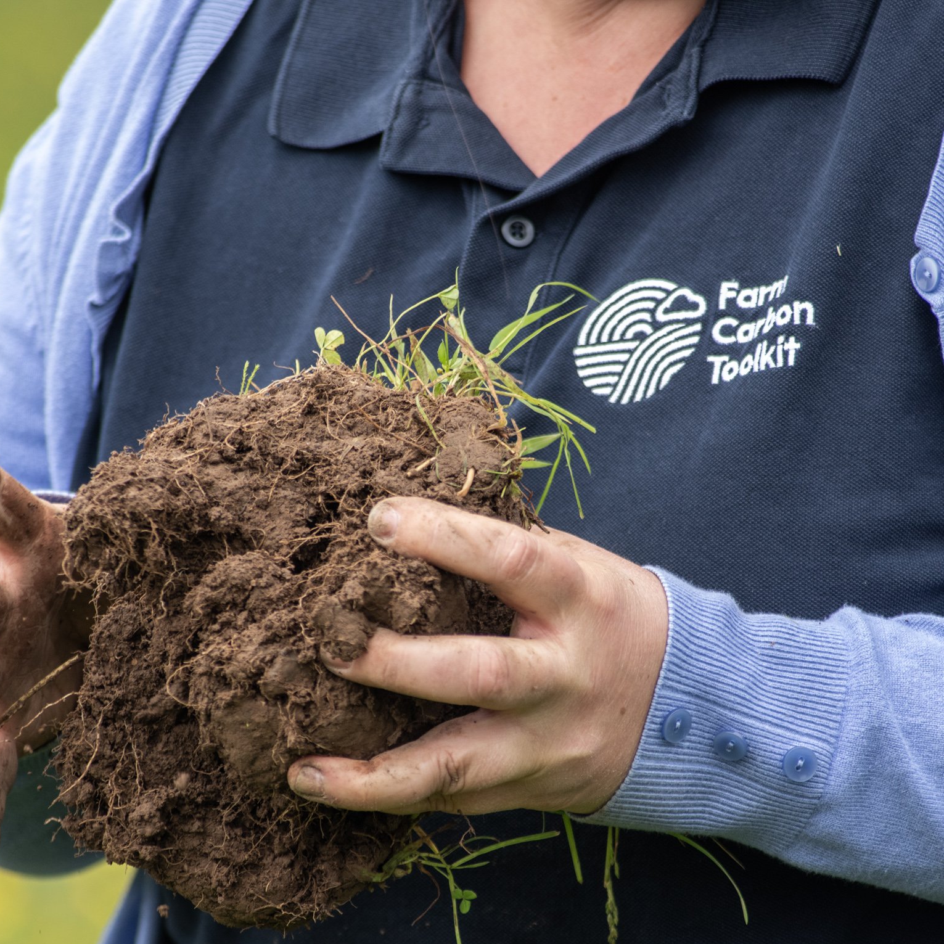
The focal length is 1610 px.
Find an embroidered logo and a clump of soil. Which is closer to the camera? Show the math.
Embroidered logo: at (676, 330), depth ≈ 58.3 cm
Clump of soil: at (258, 628), depth ≈ 48.8 cm
Depths: 48.8 < 58.3
Closer to the camera: clump of soil
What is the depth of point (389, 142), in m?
0.64
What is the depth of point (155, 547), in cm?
50.2
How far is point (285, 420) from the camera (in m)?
0.52
